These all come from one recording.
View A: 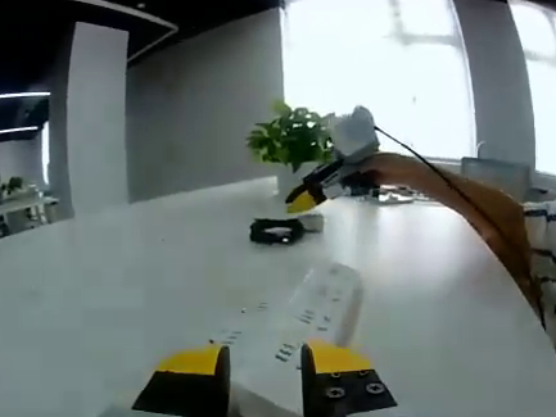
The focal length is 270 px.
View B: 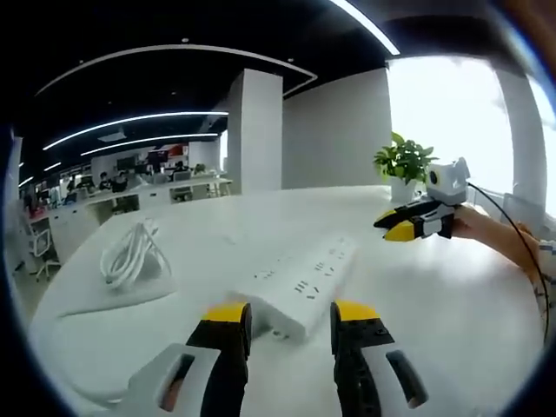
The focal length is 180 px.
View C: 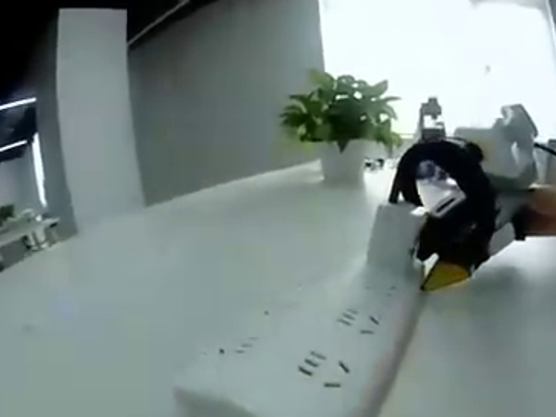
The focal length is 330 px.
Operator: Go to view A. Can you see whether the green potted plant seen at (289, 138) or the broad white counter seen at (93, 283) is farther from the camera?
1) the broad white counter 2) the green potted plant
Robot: 2
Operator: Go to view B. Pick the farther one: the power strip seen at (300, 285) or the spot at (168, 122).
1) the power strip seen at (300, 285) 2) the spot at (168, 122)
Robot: 2
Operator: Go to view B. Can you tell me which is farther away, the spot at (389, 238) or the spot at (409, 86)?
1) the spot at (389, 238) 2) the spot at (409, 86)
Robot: 2
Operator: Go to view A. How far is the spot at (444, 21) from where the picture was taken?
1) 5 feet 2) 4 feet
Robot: 1
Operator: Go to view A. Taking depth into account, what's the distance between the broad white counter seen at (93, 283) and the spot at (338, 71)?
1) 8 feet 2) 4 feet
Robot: 1
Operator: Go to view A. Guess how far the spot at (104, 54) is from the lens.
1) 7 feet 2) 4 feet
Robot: 1
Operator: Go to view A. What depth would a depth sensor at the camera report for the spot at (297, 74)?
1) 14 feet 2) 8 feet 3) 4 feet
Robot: 2
